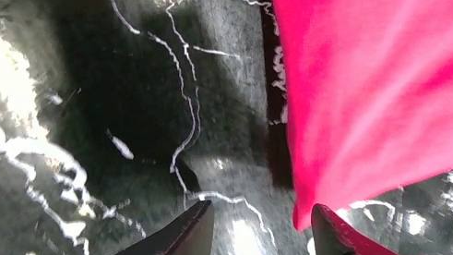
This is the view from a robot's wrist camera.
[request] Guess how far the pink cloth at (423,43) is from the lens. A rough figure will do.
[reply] 141 millimetres
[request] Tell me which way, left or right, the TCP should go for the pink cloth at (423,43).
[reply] right
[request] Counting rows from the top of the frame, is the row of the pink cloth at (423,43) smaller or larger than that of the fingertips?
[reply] smaller
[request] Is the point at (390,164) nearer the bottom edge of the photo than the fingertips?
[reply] no
